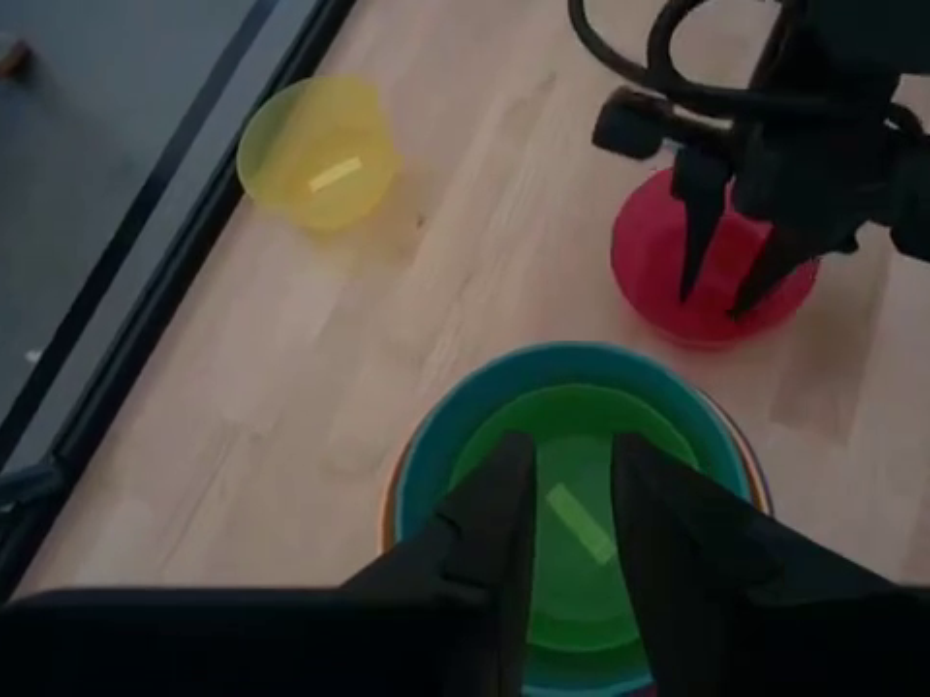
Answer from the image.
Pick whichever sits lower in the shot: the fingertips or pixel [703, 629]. Pixel [703, 629] is lower in the shot.
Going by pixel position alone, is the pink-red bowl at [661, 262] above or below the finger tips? In the photo, the pink-red bowl at [661, 262] is above the finger tips.
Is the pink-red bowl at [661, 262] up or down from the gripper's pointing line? It's down in the gripper's frame.
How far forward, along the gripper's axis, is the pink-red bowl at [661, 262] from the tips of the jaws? The pink-red bowl at [661, 262]: 30.4 centimetres.
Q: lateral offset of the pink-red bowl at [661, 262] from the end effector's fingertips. Just about 7.9 centimetres right.
